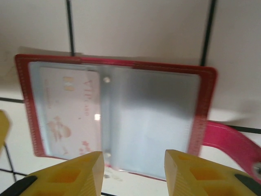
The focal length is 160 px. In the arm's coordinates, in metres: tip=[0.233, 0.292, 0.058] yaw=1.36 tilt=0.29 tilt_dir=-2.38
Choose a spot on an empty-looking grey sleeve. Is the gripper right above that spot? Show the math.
Empty-looking grey sleeve: at (150, 122)
Spot straight below the gripper: (145, 126)
Gap right in the picture ~ 0.004 m
Gap up in the picture ~ 0.005 m
Picture right, in the arm's axes = (cos(yaw), sin(yaw)) = (cos(1.36), sin(1.36)) = (0.209, 0.978)
Picture up, in the arm's axes = (-sin(yaw), cos(yaw)) = (-0.978, 0.209)
Move = gap right * picture right + gap up * picture up = 0.004 * (0.209, 0.978) + 0.005 * (-0.978, 0.209) = (-0.004, 0.005) m
Target = tip + move = (0.233, 0.292) + (-0.004, 0.005) = (0.229, 0.297) m
Distance to move = sqrt((-0.004)**2 + 0.005**2) = 0.006 m
Lined up (within 0.02 m)? 0.006 < 0.02, so yes
